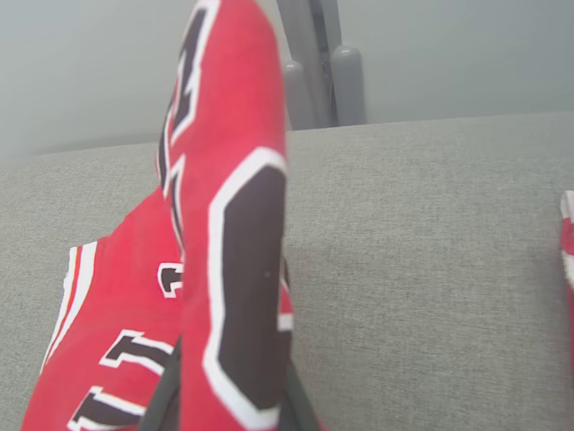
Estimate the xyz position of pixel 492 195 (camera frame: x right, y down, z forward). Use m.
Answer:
(0.116, -0.011, 0.235)

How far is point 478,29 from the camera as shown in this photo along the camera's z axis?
1.581ft

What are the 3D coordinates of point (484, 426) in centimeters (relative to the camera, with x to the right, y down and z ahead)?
(8.5, 9.1, 16.9)

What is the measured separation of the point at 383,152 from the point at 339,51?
0.986 ft

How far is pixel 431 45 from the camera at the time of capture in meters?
0.508

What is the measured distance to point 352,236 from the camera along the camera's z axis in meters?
0.235

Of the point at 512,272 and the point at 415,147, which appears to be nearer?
the point at 512,272

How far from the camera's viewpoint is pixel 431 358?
0.188 metres

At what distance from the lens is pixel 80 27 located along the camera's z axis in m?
0.508

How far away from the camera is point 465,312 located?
197 mm

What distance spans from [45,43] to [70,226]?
1.346ft

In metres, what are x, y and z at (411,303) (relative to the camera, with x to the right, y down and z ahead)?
(0.064, 0.046, 0.205)

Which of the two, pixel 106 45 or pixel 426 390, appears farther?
pixel 106 45

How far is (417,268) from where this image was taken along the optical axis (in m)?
0.215

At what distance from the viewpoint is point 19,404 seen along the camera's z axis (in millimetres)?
211

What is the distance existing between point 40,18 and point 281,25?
1.147 feet

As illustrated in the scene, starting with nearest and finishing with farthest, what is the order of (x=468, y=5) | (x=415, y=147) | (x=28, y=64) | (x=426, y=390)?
(x=426, y=390) → (x=415, y=147) → (x=468, y=5) → (x=28, y=64)

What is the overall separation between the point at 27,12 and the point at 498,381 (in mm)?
670

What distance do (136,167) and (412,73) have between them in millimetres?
401

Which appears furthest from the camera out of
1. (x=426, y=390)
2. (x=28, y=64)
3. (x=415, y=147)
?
(x=28, y=64)

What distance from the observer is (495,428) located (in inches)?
6.62

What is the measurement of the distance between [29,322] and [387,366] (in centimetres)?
24.5

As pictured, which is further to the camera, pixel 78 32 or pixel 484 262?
pixel 78 32
